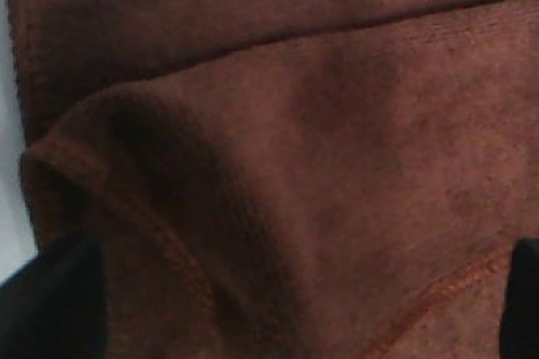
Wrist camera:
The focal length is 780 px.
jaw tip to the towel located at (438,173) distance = 7.6 cm
